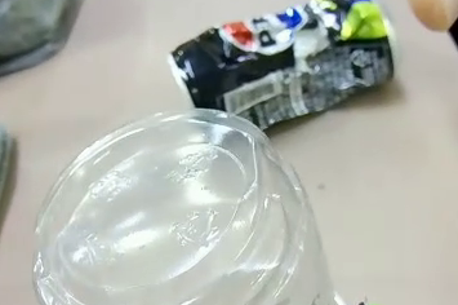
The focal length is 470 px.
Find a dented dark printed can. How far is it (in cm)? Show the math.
Location: (289, 54)
Edges: (270, 15), (301, 115)
Size in pixels = √((301 − 270)² + (115 − 15)²) = 105 px
Physical size ≈ 5.2 cm
Depth = focal length × physical size ÷ size in pixels = 470 × 5.2 ÷ 105 = 23.3 cm
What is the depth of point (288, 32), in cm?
21.4
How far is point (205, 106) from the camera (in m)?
0.212
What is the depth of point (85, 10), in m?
0.383
